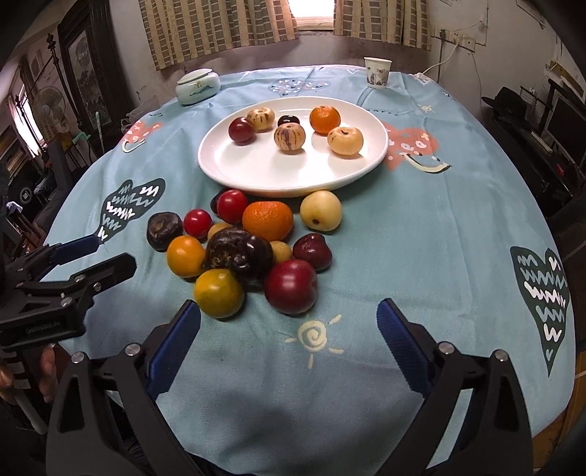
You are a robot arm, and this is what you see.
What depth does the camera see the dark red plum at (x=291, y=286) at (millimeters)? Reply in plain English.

In this image, the depth of the dark red plum at (x=291, y=286) is roughly 150 mm.

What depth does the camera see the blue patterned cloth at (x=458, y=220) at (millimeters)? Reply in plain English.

In this image, the depth of the blue patterned cloth at (x=458, y=220) is roughly 199 mm.

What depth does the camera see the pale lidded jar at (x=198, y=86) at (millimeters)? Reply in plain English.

In this image, the depth of the pale lidded jar at (x=198, y=86) is roughly 475 mm.

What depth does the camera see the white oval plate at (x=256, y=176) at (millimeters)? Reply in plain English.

In this image, the depth of the white oval plate at (x=256, y=176) is roughly 265 mm.

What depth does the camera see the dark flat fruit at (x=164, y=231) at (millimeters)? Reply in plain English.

In this image, the depth of the dark flat fruit at (x=164, y=231) is roughly 212 mm.

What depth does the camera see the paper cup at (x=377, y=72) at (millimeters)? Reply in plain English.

In this image, the depth of the paper cup at (x=377, y=72) is roughly 418 mm.

